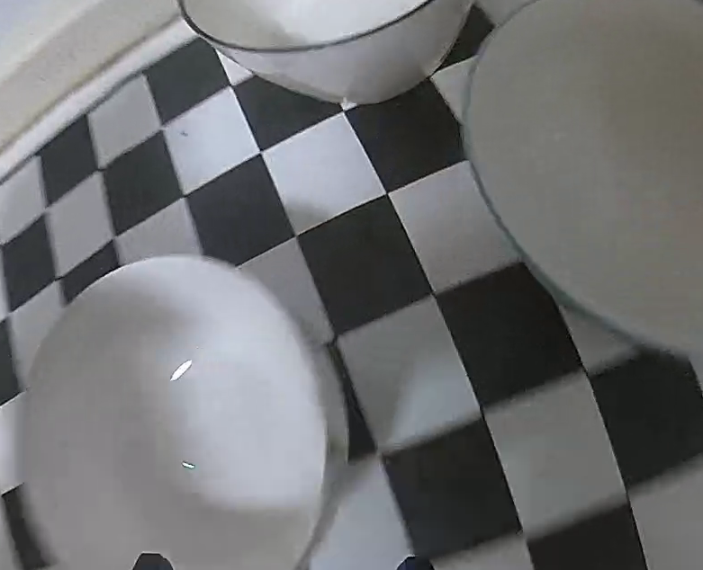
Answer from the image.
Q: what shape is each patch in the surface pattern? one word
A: square
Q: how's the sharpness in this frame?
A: a bit soft and blurry
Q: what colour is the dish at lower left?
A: The dish at lower left is white.
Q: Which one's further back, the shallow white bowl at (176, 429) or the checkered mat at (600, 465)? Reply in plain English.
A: Ranking the shallow white bowl at (176, 429) and the checkered mat at (600, 465) by depth, the farther comes out as the shallow white bowl.
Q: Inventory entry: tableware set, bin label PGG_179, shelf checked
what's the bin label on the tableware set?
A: PGG_179
